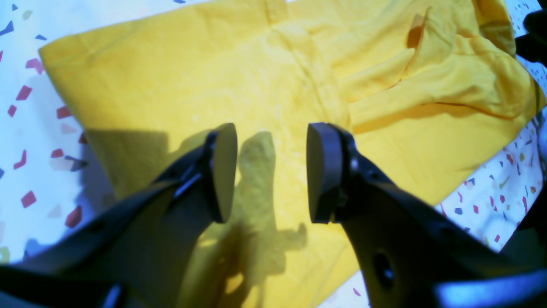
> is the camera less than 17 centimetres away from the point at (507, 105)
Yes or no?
No
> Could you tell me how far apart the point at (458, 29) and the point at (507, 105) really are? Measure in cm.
Approximately 10.4 centimetres.
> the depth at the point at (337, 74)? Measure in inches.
I'd estimate 8.1 inches.
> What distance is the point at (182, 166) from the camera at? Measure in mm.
The depth is 86 millimetres.
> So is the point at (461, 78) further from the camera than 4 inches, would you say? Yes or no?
Yes
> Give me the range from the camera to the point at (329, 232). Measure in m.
Approximately 0.151 metres.
